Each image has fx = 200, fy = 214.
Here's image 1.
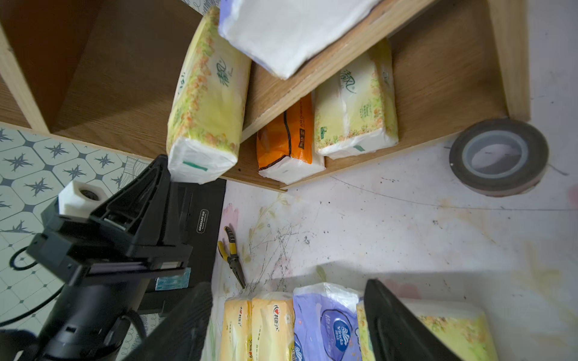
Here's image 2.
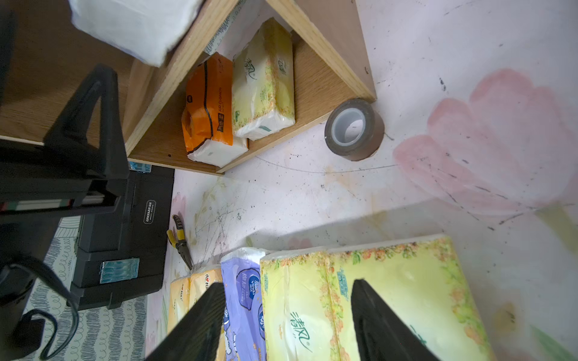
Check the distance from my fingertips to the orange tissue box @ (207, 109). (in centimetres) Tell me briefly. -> Approximately 28.0 centimeters.
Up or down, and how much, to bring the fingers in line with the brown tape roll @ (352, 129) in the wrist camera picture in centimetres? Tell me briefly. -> Go 3.1 centimeters up.
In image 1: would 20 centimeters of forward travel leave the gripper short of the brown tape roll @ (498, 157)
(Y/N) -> N
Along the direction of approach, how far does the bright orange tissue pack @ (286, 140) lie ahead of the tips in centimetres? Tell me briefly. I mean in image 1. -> 21.3 centimeters.
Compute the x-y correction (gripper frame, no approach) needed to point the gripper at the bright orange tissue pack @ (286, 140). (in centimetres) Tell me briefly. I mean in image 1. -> Jog 0.2 centimeters left and 0.3 centimeters up.
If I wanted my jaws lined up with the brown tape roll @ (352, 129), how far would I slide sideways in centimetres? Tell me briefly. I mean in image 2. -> Around 7.2 centimeters right.
